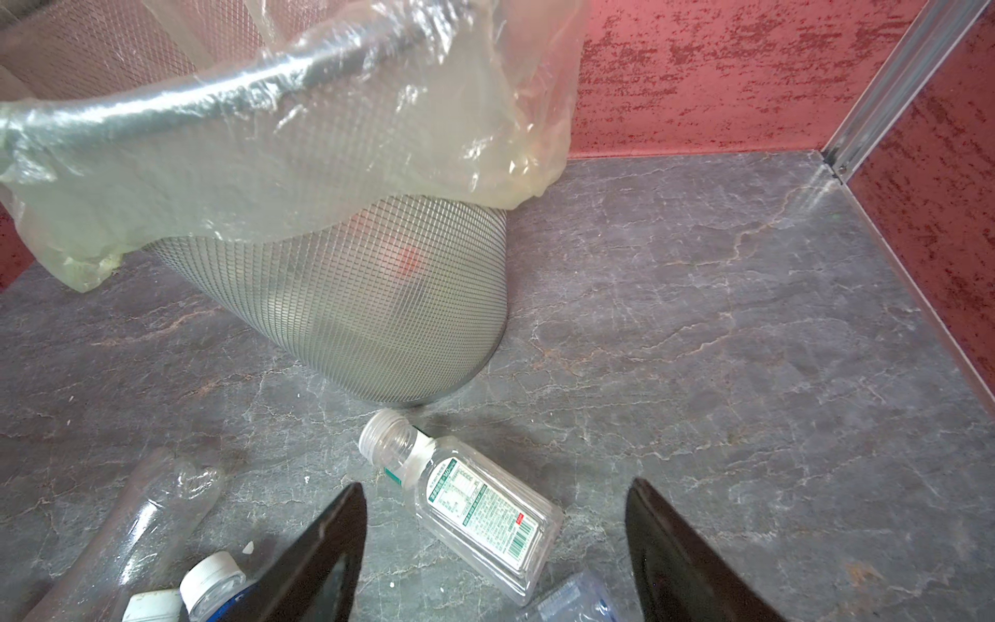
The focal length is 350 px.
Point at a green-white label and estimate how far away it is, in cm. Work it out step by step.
Location: (482, 512)
Edge pixels: (432, 473), (528, 549)
Span in the image = √((528 − 432)² + (549 − 473)²) = 122 px
Actual span ≈ 7.7 cm
Distance = focal length × actual span ÷ span in the image = 350 × 7.7 ÷ 122 = 22.1 cm
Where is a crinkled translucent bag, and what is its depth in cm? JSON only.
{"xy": [319, 171], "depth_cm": 11.4}
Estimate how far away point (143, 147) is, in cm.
9.8
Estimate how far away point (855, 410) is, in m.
0.293
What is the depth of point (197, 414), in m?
0.354
